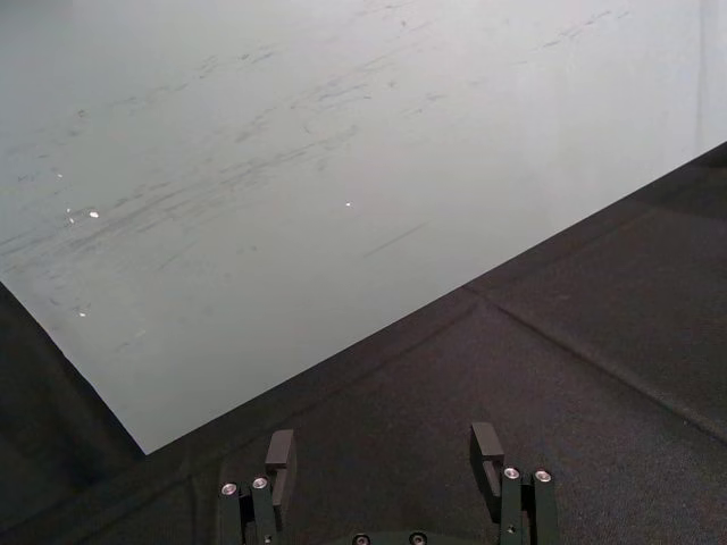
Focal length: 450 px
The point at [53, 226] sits 62.8 cm from the camera.
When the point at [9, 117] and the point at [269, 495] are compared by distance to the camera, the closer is the point at [269, 495].
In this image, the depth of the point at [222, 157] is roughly 63.3 cm.
